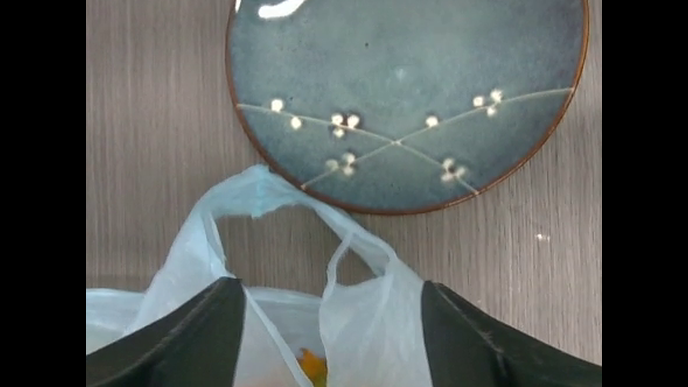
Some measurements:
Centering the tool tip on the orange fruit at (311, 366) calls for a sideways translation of 1.5 centimeters to the left.
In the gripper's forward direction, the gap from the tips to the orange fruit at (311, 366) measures 3.8 centimeters.
